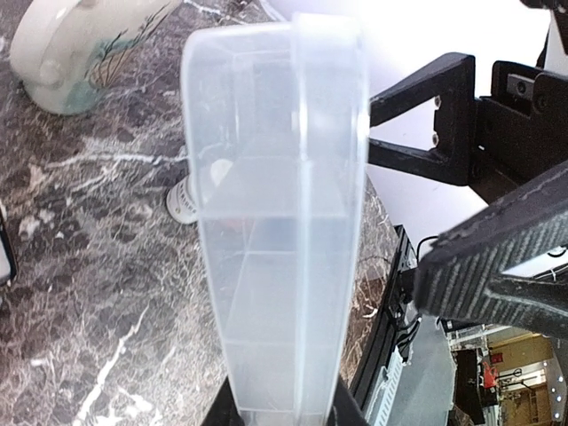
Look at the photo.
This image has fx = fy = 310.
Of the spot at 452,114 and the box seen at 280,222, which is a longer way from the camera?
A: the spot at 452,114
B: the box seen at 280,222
A
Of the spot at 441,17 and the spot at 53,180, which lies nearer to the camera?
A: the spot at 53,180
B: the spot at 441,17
A
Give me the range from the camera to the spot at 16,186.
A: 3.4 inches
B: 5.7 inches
B
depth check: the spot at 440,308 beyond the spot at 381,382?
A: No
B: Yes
A
